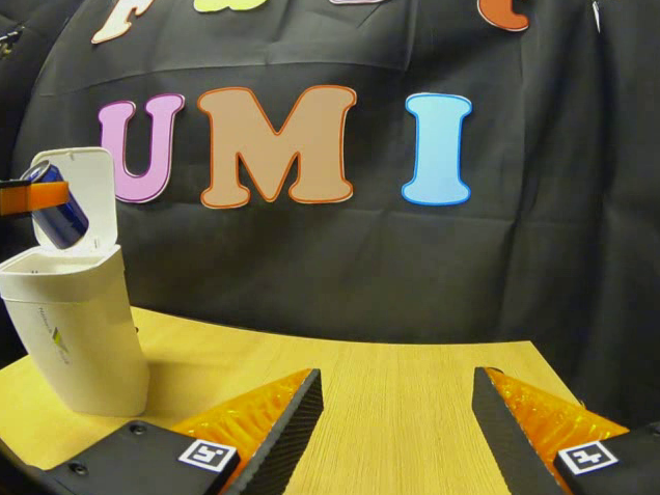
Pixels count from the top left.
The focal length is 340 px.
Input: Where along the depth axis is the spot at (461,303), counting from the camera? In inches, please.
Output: Roughly 30.1 in from the viewpoint.
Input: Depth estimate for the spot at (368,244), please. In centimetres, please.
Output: Around 76.0 cm.
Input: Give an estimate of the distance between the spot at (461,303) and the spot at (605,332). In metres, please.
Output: They're about 0.421 m apart.
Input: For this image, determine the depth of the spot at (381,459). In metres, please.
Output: It's 0.373 m away.
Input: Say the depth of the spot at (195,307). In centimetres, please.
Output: 84.6 cm, roughly.
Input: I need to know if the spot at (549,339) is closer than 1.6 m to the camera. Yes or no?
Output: Yes.
